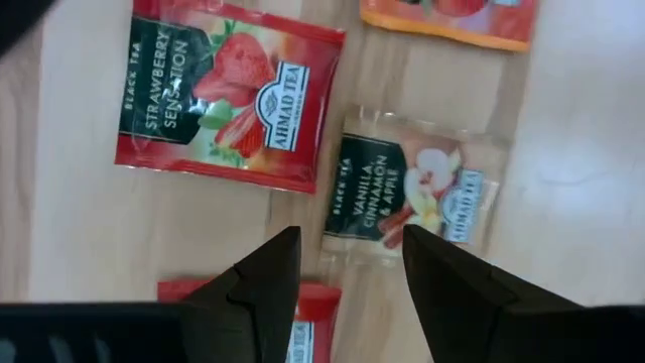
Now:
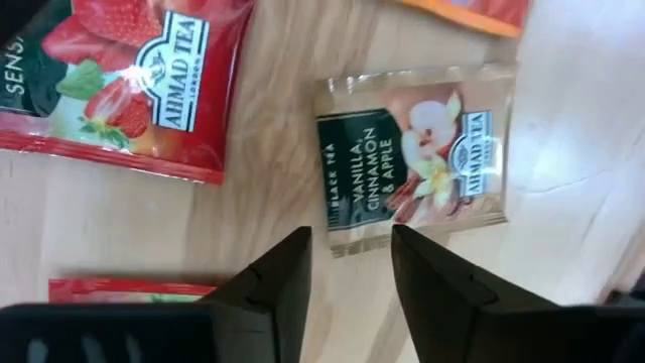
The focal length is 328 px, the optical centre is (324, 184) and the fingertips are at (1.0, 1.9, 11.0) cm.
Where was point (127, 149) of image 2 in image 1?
[243, 167]
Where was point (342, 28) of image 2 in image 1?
[381, 57]
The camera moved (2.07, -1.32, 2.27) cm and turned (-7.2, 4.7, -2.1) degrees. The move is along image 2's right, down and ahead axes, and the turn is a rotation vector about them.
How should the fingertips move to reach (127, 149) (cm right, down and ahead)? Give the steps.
In image 1: (243, 167)
Lens distortion: small
Without the rotation = (243, 167) rotated by (7.2, -4.7, 2.1) degrees = (214, 121)
Parallax in x = 214 − 127 = 87 px
Pixels from centre = 214 − 324 = -110 px
Depth = (focal length × move right − pixels from centre × move ahead) ÷ parallax = (328 × 2.07 − (-110) × 2.27) ÷ 87 = (678.96 − (-249.7)) ÷ 87 = 928.66 ÷ 87 = 10.7 cm
Right of the camera = (x − centre x) × depth ÷ focal length = (127 − 324) × 10.7 ÷ 328 = -6.4 cm
Down from the camera = (y − centre y) × depth ÷ focal length = (149 − 184) × 10.7 ÷ 328 = -1.1 cm
From the fingertips = (right, down, depth) − fingertips = (-6.4, -1.1, 10.7) − (1.0, 1.9, 11.0) = (-7.4, -3.0, -0.3) cm
Between the fingers? no
